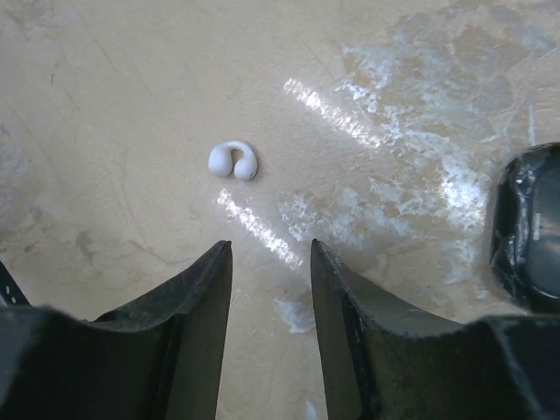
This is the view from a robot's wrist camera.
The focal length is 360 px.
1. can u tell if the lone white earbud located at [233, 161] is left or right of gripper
left
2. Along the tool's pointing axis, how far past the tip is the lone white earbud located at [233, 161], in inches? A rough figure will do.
3 inches
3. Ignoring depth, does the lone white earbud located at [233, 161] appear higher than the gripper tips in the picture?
yes
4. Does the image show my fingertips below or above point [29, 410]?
above
